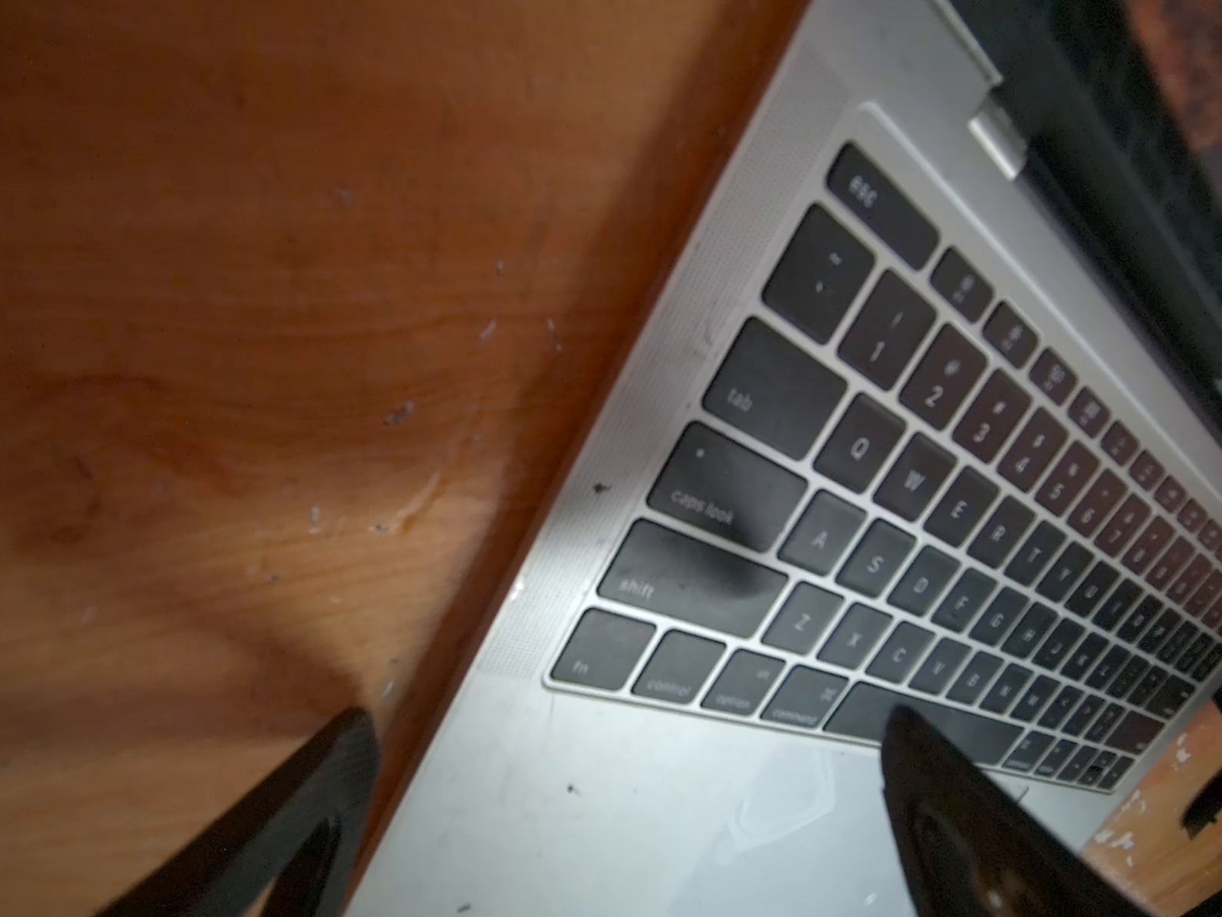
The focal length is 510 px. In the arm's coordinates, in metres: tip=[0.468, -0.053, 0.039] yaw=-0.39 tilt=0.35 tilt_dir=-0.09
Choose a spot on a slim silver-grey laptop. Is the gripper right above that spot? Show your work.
Slim silver-grey laptop: pixel (906, 488)
Spot straight below the gripper: (602, 685)
Error right in the picture ≈ 0.069 m
Error up in the picture ≈ 0.032 m
Picture right, in the arm's axes = (cos(yaw), sin(yaw)) = (cos(-0.39), sin(-0.39)) = (0.925, -0.380)
Picture up, in the arm's axes = (-sin(yaw), cos(yaw)) = (0.380, 0.925)
Move = error right × picture right + error up × picture up = 0.069 × (0.925, -0.380) + 0.032 × (0.380, 0.925) = (0.076, 0.003) m
New position = tip + move = (0.468, -0.053) + (0.076, 0.003) = (0.544, -0.050) m
Length of the move = √(0.076² + 0.003²) = 0.076 m
Lined up (within 0.02 m)? 0.076 ≥ 0.02, so no
